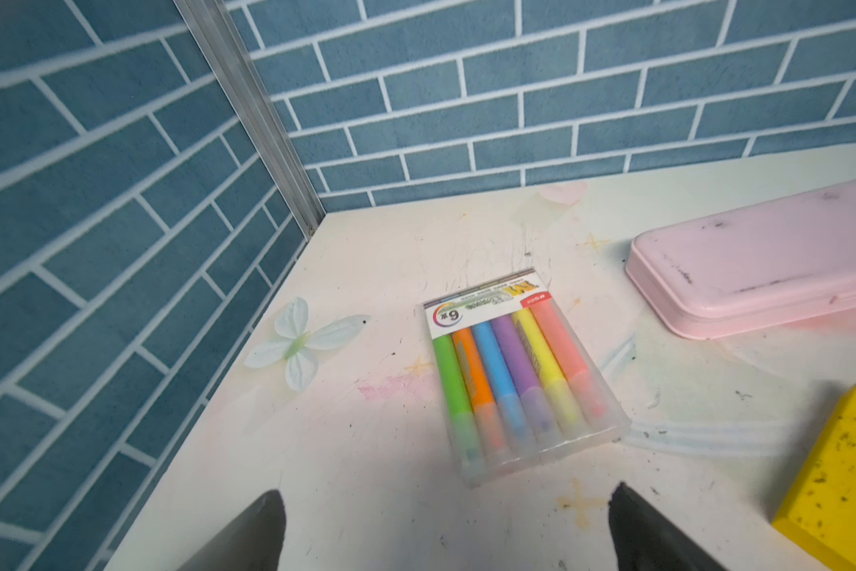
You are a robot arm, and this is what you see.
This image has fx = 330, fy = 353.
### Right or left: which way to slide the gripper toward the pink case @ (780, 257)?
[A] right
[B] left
[A]

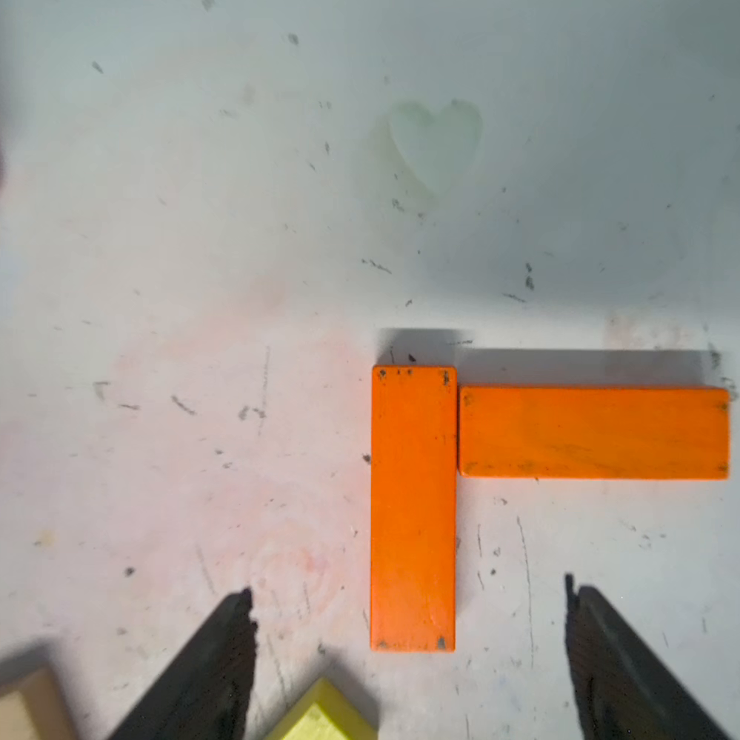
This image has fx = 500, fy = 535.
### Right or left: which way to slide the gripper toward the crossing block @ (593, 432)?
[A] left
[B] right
[B]

